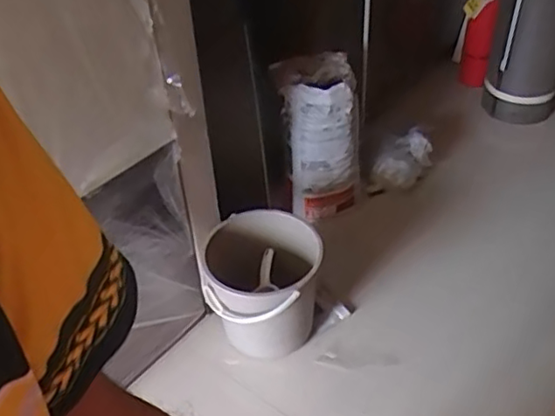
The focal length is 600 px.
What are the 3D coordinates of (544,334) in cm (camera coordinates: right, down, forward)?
(69.8, 33.0, 154.1)

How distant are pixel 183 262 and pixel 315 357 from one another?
0.453 metres

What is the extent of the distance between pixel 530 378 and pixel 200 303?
0.874 m

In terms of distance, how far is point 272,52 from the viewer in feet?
5.629

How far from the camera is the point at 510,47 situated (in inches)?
88.62

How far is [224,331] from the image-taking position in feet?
5.650

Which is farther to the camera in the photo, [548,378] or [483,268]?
[483,268]

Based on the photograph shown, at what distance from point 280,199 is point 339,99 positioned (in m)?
0.416

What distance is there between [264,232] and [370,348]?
1.420ft

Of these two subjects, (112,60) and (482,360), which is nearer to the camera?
(112,60)

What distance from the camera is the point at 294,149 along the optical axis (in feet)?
6.115

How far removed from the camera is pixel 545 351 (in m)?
1.490

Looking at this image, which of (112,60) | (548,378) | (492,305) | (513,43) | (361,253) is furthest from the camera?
(513,43)

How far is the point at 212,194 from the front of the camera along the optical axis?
149.8 cm

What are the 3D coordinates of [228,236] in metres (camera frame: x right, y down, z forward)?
(-0.136, 0.080, 1.701)

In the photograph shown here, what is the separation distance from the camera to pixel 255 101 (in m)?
1.797

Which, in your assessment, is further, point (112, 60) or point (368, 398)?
point (368, 398)

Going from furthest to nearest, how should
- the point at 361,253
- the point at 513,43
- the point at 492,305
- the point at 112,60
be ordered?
the point at 513,43 → the point at 361,253 → the point at 492,305 → the point at 112,60

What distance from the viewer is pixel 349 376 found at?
5.304ft

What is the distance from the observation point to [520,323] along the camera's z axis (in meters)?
1.608

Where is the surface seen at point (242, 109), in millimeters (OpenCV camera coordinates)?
(-97, -275, 1698)

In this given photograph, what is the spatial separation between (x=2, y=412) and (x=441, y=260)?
68.17 inches

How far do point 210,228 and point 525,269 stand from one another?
94.4 centimetres
